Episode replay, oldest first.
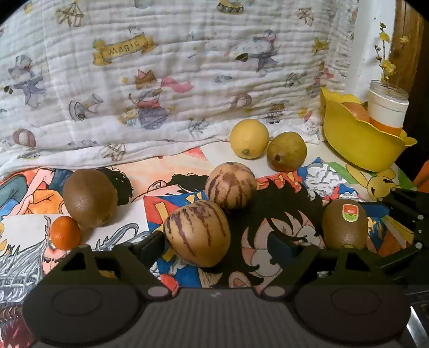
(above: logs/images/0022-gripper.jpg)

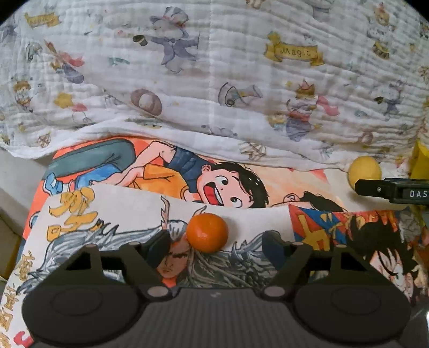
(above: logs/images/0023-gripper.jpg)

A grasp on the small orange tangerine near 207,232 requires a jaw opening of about 33 millimetres.
